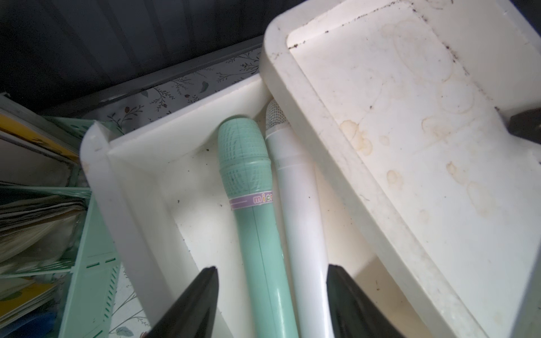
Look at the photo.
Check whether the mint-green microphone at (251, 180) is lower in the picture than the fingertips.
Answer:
No
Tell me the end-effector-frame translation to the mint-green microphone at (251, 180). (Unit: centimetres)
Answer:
1.4 centimeters to the left, then 1.6 centimeters up, then 6.0 centimeters forward
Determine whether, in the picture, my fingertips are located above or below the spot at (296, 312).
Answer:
Above
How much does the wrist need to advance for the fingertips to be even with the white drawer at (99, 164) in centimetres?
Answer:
4.1 centimeters
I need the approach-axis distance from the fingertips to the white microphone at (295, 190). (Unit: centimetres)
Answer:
6.4 centimeters
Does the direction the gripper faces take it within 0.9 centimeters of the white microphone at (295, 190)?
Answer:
No
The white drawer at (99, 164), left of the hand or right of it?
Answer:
Left
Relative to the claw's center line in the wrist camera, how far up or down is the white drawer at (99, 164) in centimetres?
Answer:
3.9 centimeters up
